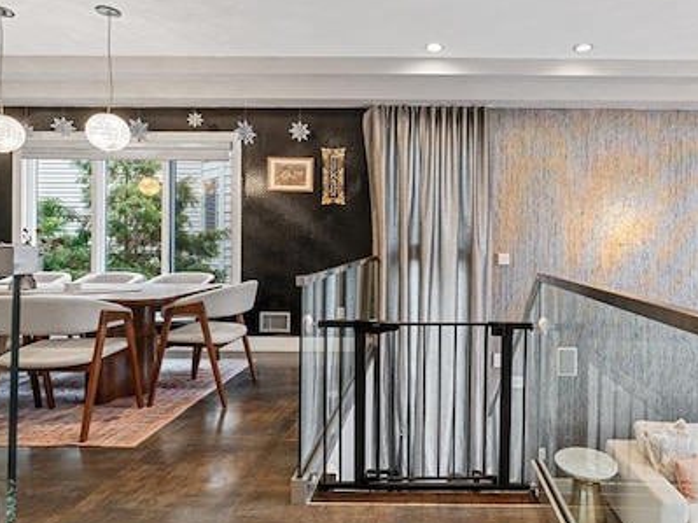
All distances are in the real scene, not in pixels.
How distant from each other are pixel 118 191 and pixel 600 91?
4981 mm

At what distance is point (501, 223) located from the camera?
482 cm

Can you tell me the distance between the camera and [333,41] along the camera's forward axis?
12.8ft

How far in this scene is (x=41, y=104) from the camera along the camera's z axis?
17.6 feet

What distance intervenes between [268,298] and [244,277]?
0.33 metres

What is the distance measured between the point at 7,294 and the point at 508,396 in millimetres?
2602

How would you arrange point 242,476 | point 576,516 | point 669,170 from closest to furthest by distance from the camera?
point 576,516 → point 242,476 → point 669,170

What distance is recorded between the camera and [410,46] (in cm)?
392

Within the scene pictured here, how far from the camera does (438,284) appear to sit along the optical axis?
187 inches

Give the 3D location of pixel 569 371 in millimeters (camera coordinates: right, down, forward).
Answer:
(1019, 507, 2174)

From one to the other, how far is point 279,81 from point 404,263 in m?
2.05

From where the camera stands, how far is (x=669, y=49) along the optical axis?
142 inches

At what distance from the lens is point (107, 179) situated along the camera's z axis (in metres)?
5.68

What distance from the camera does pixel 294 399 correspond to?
381 centimetres

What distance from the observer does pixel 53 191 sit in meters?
5.76

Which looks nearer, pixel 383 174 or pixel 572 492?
pixel 572 492

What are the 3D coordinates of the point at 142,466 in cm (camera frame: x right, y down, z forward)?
(-104, 106, 281)

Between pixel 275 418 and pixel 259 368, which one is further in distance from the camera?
pixel 259 368

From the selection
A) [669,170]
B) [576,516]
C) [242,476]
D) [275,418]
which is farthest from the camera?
[669,170]

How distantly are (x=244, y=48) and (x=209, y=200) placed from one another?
1828 mm

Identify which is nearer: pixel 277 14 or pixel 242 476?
pixel 242 476

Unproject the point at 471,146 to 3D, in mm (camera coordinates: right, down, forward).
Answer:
(1206, -1124, 4680)

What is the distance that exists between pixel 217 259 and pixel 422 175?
2.35 meters
